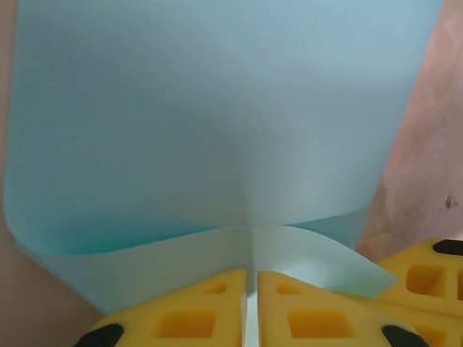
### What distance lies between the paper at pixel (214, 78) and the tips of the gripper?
2.1in

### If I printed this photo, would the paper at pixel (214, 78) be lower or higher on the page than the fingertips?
higher

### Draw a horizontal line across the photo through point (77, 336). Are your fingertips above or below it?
above

